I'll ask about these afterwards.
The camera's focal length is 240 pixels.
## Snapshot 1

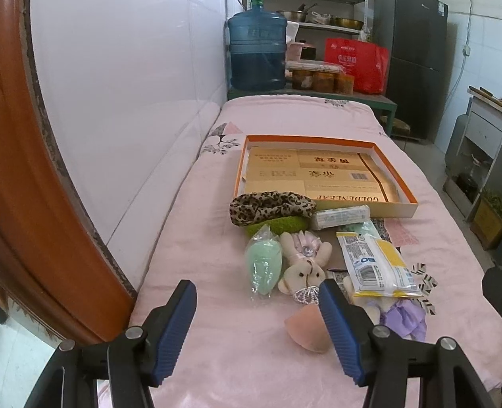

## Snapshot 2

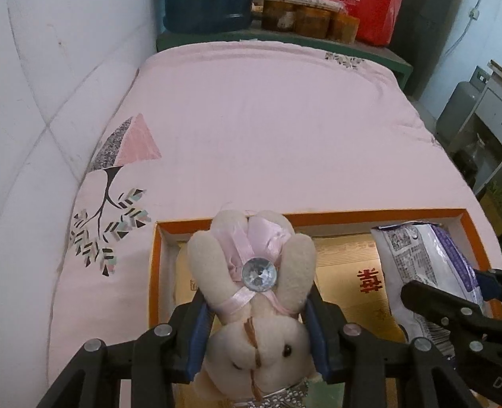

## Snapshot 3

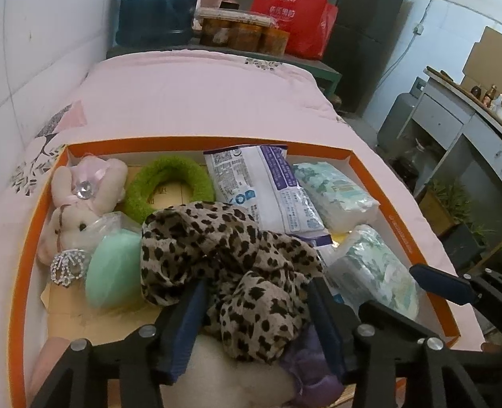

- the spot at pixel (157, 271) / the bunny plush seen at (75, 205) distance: 8 centimetres
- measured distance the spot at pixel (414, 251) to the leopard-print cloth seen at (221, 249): 17 centimetres
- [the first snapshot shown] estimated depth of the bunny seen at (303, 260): 26 centimetres
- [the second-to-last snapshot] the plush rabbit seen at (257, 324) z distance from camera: 8 centimetres
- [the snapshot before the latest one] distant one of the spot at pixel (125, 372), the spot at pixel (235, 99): The spot at pixel (235, 99)
